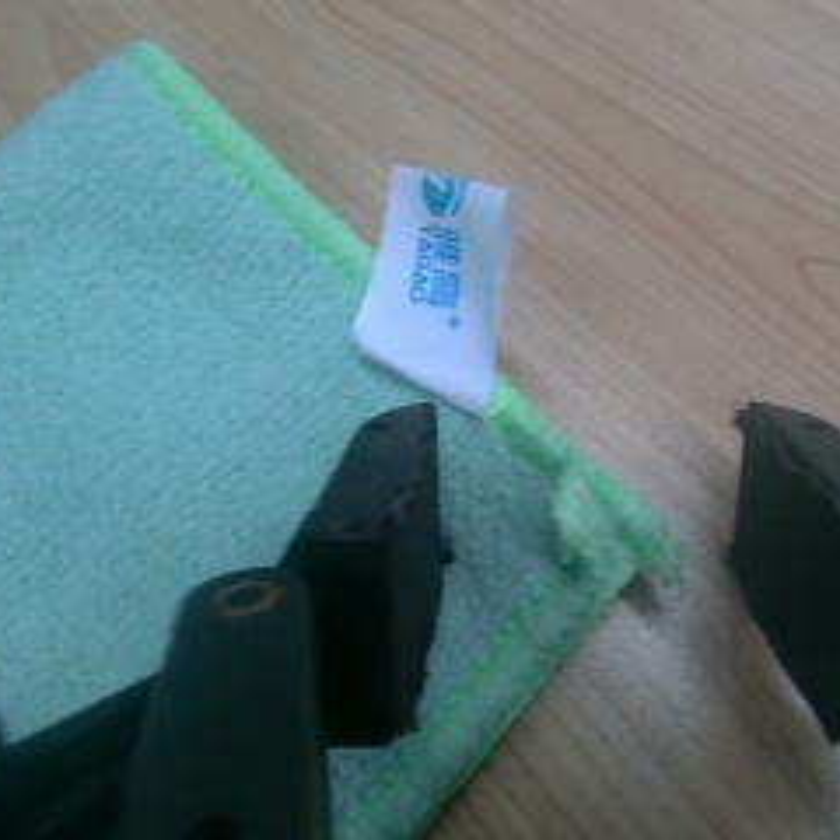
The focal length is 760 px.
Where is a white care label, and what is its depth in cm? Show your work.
Position in the image: (425, 236)
Edges: (417, 384), (458, 178)
Apparent size = sqrt((458 - 417)^2 + (384 - 178)^2) = 210 px
True size ≈ 2.7 cm
Distance from the camera = focal length * true size / apparent size = 760 * 2.7 / 210 = 9.8 cm
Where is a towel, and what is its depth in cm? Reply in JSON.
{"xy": [85, 390], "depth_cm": 11.5}
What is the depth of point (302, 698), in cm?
5.5
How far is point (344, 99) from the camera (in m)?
0.145
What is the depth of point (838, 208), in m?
0.130
